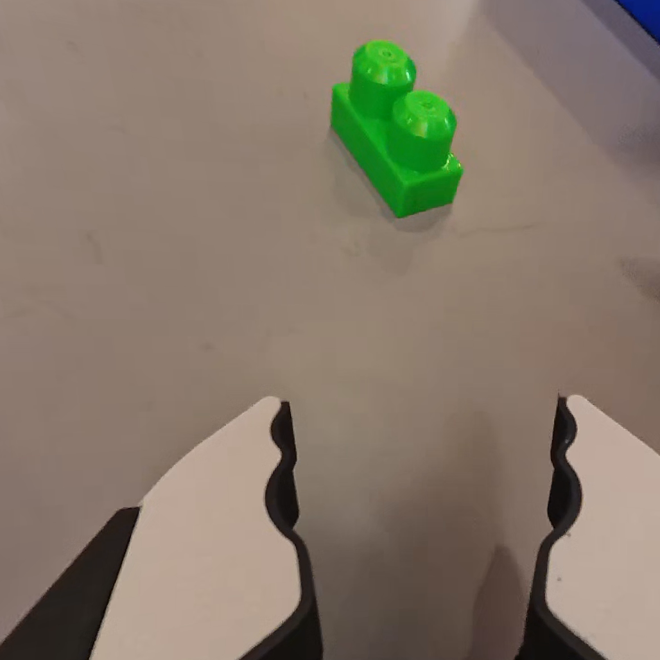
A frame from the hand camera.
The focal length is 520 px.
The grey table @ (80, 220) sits 22.9 cm from the camera.
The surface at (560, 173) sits 27.3 cm from the camera.
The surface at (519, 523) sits 16.5 cm from the camera.
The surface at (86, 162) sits 24.6 cm from the camera.
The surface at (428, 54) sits 31.6 cm from the camera.
